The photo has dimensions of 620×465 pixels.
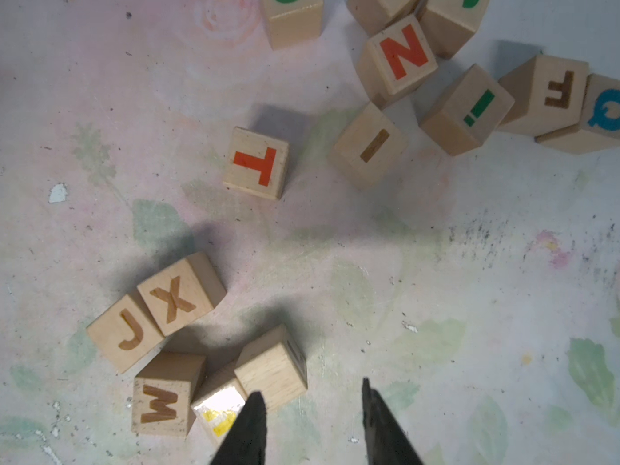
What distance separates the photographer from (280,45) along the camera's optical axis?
174mm

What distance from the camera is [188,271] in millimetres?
156

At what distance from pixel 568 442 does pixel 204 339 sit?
25.6cm

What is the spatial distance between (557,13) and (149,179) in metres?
0.271

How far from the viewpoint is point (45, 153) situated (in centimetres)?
17.5

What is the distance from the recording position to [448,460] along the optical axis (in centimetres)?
20.5

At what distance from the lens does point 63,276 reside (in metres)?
0.181

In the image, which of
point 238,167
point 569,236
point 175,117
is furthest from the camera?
point 569,236

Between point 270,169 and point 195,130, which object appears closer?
point 270,169

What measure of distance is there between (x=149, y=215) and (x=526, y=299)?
0.811ft

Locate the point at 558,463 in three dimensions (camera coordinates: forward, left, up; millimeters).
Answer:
(211, -171, -149)

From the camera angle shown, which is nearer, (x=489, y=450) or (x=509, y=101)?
(x=509, y=101)

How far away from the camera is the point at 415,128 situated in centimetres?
18.7

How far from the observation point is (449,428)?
8.02 inches

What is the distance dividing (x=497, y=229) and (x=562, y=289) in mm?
59

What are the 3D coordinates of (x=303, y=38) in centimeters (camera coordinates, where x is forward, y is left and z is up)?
(17.4, 0.4, 10.6)

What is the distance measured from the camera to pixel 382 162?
0.519 ft

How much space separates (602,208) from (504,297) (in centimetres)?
8.4

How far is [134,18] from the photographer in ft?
0.567

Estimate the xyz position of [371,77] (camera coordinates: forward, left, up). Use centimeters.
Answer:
(16.8, -3.4, 8.1)

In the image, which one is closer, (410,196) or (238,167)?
(238,167)

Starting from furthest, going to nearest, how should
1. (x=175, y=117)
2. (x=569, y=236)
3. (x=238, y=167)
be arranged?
(x=569, y=236)
(x=175, y=117)
(x=238, y=167)
